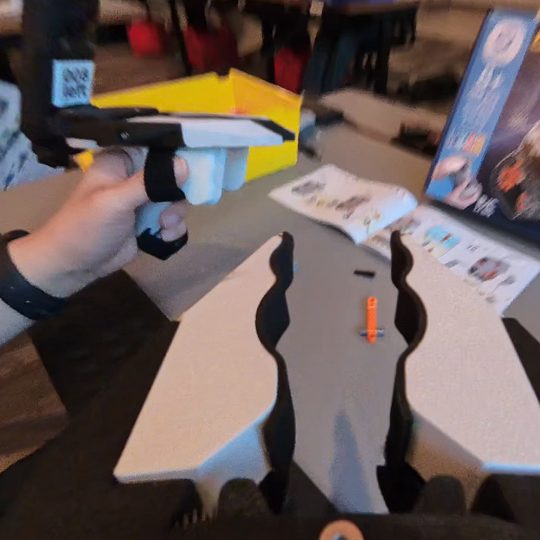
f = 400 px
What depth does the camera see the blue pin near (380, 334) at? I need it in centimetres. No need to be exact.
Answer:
About 37 centimeters from the camera.
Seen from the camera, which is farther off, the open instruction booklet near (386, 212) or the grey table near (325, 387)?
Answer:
My answer is the open instruction booklet.
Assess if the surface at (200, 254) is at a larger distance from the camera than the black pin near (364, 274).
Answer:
yes
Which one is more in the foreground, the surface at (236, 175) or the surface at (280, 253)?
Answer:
The surface at (280, 253) is nearer.
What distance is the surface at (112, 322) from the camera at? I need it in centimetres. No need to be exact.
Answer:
Estimated at 40 centimeters.
